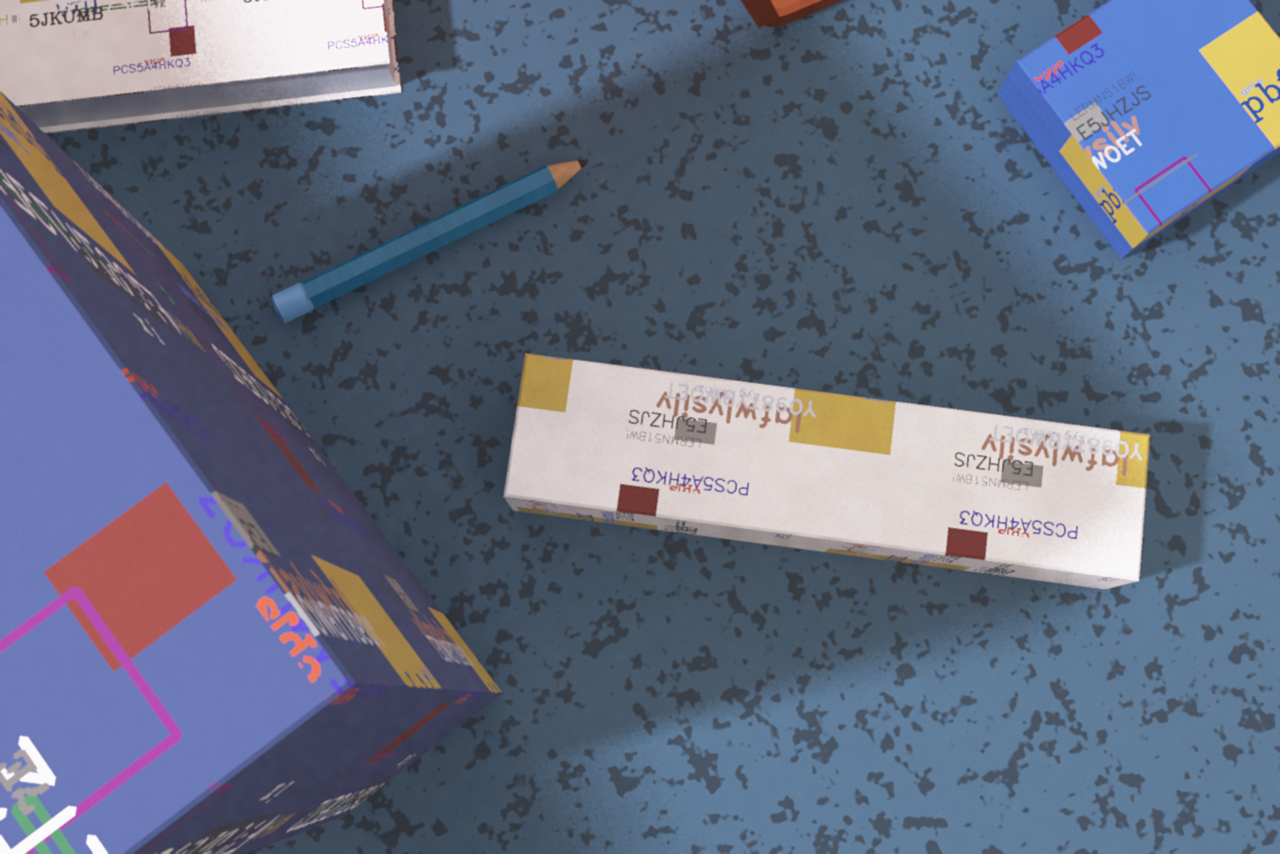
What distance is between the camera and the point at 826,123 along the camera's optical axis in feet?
1.709

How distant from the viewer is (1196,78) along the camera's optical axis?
493mm

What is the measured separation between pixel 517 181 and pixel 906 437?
0.154m

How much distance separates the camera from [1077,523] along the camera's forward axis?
460 mm

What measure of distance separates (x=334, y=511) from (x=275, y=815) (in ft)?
0.298

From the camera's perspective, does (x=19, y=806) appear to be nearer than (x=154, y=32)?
Yes

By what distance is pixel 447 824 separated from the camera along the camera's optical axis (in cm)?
48.0

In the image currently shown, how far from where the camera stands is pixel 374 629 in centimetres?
30.5

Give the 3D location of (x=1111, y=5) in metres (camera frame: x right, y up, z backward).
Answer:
(0.153, 0.137, -0.497)

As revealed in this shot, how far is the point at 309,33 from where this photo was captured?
50.0 centimetres

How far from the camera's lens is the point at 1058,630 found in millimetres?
490

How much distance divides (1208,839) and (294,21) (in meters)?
0.393

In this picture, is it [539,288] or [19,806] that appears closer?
[19,806]

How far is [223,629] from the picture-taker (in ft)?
0.784

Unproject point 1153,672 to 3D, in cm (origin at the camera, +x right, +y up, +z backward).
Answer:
(16.4, -7.8, -48.8)

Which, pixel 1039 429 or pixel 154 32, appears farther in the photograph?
pixel 154 32

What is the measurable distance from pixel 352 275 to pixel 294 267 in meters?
0.024
